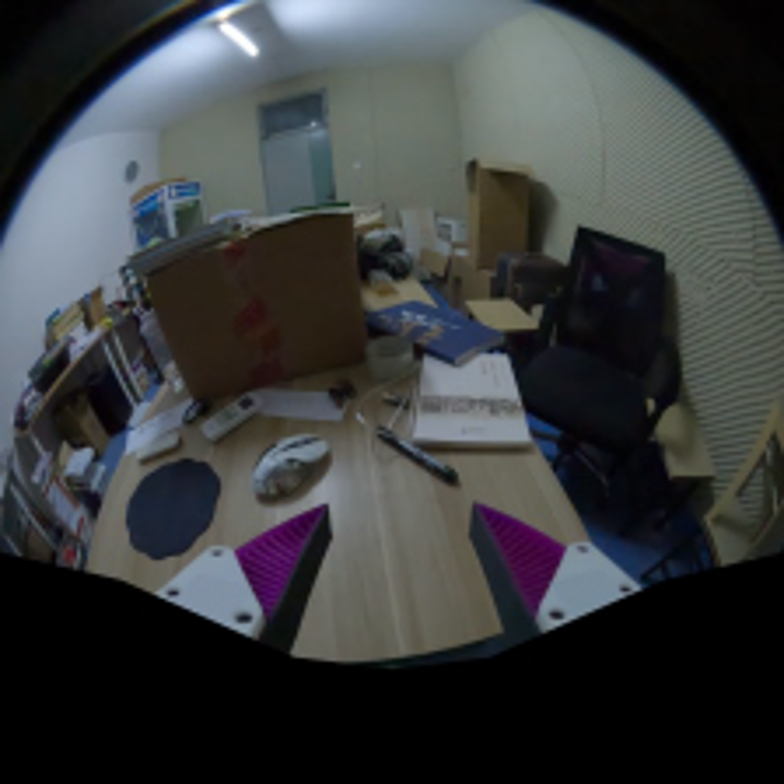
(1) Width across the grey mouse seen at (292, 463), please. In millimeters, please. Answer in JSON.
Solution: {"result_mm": 64}
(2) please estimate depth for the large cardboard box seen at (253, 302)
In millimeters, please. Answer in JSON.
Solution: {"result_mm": 502}
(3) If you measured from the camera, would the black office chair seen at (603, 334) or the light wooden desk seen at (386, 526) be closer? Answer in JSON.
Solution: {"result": "light wooden desk"}
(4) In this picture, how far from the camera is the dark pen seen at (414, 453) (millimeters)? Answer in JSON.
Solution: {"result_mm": 418}
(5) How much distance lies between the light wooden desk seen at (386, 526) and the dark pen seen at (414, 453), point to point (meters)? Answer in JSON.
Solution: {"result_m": 0.114}
